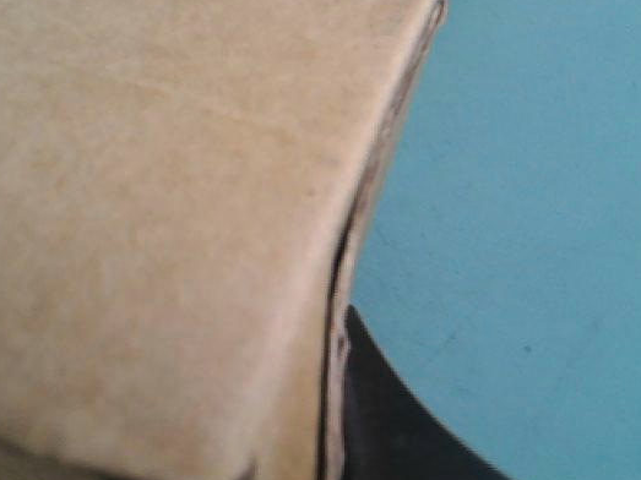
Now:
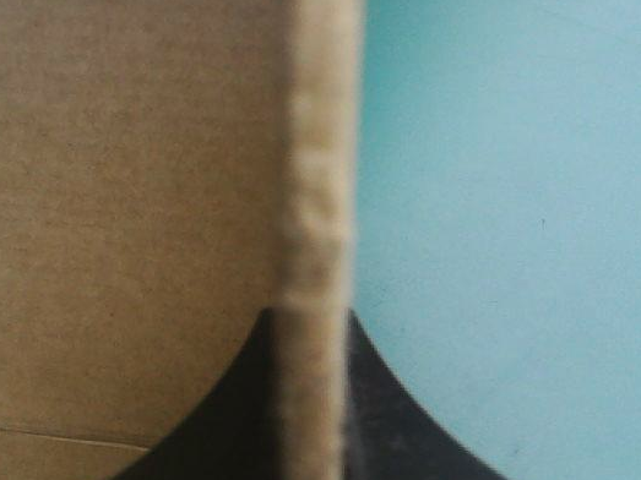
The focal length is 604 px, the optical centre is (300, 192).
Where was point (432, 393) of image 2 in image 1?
[490, 249]
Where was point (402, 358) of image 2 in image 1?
[456, 208]
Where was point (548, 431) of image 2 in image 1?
[622, 299]
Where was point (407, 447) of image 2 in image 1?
on the gripper
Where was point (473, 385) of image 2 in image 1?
[539, 243]
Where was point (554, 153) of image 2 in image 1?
[637, 3]
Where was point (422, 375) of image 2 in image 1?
[479, 228]
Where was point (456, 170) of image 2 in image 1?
[527, 8]
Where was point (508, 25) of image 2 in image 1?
out of view
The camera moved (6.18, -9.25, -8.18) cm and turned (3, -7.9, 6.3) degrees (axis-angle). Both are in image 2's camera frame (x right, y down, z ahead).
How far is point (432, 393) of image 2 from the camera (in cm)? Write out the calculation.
Match in image 1: (490, 249)
Lens distortion: small
With the camera's turn undone = (490, 249) rotated by (-3, 7.9, -6.3) degrees = (595, 258)
Parallax in x = 595 − 432 = 163 px
Pixels from centre = 595 − 300 = 295 px
Depth = (focal length × move right − pixels from centre × move ahead) ÷ parallax = (604 × 6.18 − 295 × (-8.18)) ÷ 163 = (3732.72 − (-2413.1)) ÷ 163 = 6145.82 ÷ 163 = 37.7 cm
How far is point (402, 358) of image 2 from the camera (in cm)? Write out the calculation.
Match in image 1: (456, 208)
Lens distortion: small
With the camera's turn undone = (456, 208) rotated by (-3, 7.9, -6.3) degrees = (552, 218)
Parallax in x = 552 − 402 = 150 px
Pixels from centre = 552 − 300 = 252 px
Depth = (focal length × move right − pixels from centre × move ahead) ÷ parallax = (604 × 6.18 − 252 × (-8.18)) ÷ 150 = (3732.72 − (-2061.36)) ÷ 150 = 5794.08 ÷ 150 = 38.6 cm
